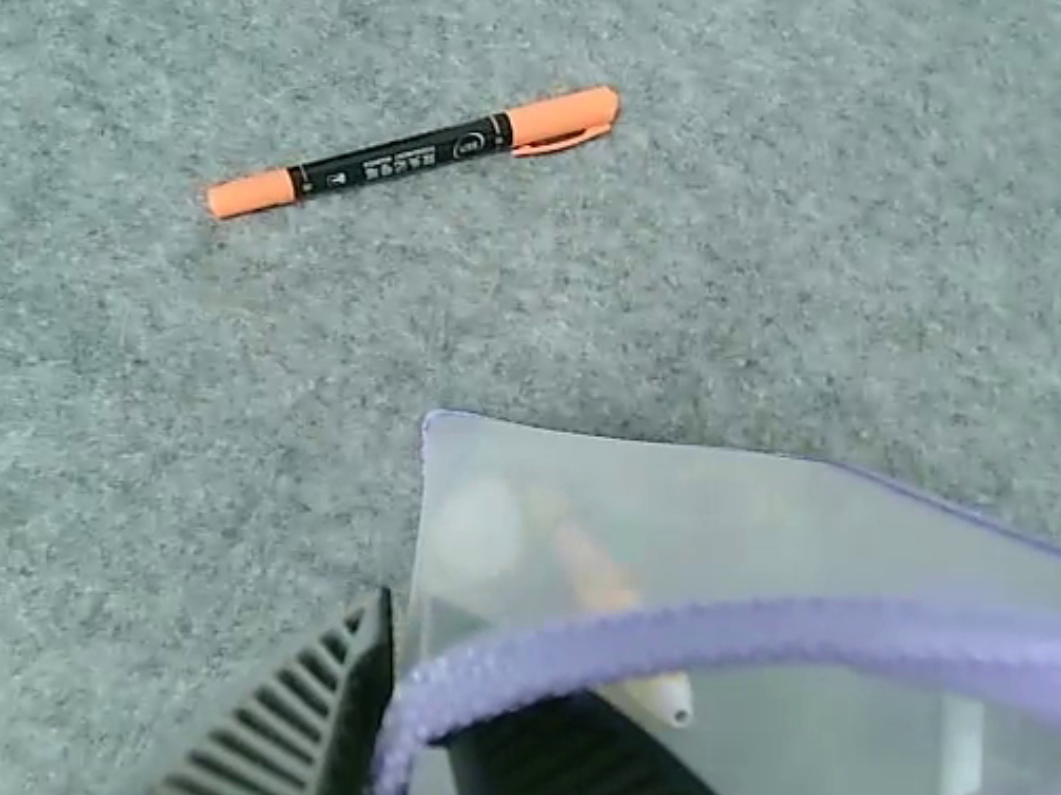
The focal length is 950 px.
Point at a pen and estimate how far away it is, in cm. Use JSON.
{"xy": [549, 125], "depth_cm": 32.0}
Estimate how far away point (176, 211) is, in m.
0.296
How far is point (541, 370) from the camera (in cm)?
31.0
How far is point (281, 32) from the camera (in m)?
0.316
